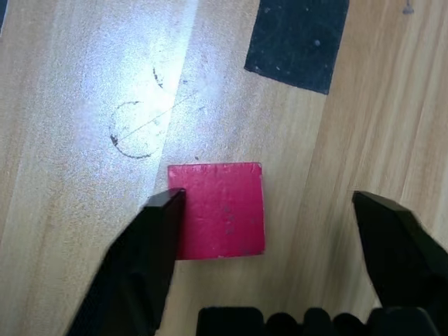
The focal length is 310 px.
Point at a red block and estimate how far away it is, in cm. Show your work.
Pixel: (224, 221)
Edge pixels: (214, 164), (218, 257)
Span in pixels = √((218 − 214)² + (257 − 164)²) = 93 px
Real span ≈ 4.1 cm
Depth = focal length × real span ÷ span in pixels = 310 × 4.1 ÷ 93 = 13.7 cm
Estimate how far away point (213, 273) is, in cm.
16.1
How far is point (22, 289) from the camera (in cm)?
15.3
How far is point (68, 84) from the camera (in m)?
0.153
